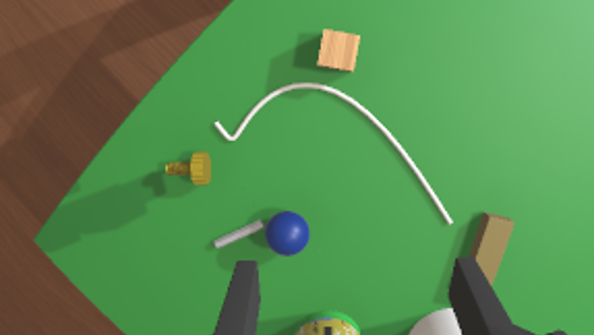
Q: Find the distance between the point at column 334, row 230 and the camera.
A: 41.4 centimetres.
Q: Find the distance between the bolt at pixel column 195, row 168 and the camera.
A: 38.2 centimetres.
Q: Find the distance between the point at column 179, row 203 and the camera.
A: 42.0 centimetres.
